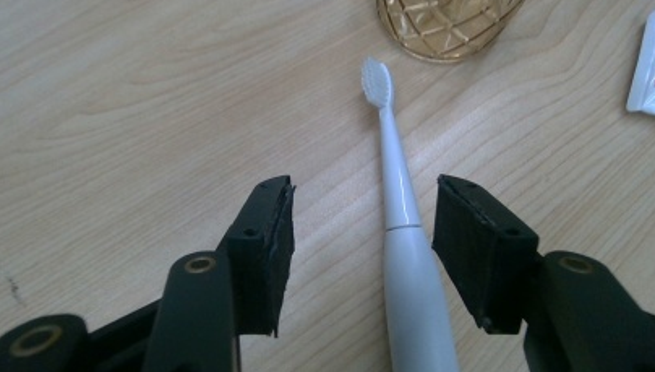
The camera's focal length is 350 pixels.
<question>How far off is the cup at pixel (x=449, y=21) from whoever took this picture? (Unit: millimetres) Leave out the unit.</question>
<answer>157</answer>
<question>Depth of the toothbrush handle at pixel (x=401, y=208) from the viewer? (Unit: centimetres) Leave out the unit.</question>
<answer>15.3</answer>
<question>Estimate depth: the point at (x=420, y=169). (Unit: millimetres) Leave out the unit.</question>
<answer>170</answer>
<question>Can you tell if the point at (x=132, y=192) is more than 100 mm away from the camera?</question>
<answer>yep</answer>
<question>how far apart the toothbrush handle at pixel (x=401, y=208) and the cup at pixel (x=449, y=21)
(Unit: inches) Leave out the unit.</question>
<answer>3.4</answer>
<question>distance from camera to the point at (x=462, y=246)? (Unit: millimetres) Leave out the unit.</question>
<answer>86</answer>
